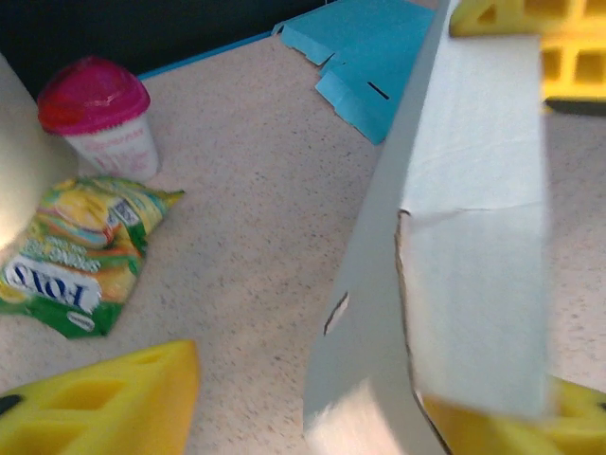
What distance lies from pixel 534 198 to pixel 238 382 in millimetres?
273

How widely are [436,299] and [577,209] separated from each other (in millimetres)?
404

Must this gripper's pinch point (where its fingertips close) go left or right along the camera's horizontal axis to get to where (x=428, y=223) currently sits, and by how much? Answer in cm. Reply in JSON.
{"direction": "right", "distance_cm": 2.4}

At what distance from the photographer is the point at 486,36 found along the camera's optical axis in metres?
0.109

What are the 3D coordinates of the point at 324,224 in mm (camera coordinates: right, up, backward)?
(22, 3, -377)

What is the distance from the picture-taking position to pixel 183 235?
0.375 m

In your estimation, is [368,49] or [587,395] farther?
[368,49]

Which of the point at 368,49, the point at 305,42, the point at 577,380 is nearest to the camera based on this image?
the point at 577,380

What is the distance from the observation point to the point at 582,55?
10.0cm

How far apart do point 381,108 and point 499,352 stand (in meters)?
0.426

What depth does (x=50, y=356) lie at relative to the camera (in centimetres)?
30.9

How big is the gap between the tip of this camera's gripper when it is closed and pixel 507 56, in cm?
9.9

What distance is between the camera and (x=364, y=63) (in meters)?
0.490

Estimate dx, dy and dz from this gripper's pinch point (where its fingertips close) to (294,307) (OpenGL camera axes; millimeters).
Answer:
(-8, -37, -234)

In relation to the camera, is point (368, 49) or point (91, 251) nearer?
point (91, 251)

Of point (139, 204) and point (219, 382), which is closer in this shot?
point (219, 382)

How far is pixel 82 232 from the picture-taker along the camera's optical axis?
0.332m

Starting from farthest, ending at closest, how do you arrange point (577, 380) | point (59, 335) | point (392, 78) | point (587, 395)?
point (392, 78)
point (59, 335)
point (577, 380)
point (587, 395)

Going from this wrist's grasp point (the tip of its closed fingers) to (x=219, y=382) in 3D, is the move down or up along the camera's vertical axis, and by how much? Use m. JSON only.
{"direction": "down", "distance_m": 0.090}

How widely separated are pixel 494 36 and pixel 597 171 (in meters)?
0.402

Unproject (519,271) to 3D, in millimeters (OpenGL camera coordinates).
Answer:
(39, -8, -66)

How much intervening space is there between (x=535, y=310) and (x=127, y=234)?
33.1 cm

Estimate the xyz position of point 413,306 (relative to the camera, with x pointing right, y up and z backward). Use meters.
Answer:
(0.020, -0.014, -0.067)

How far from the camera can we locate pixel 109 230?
0.330 m

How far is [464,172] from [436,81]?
0.116ft

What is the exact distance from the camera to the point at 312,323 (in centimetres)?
31.8

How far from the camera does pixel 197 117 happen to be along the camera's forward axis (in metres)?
0.479
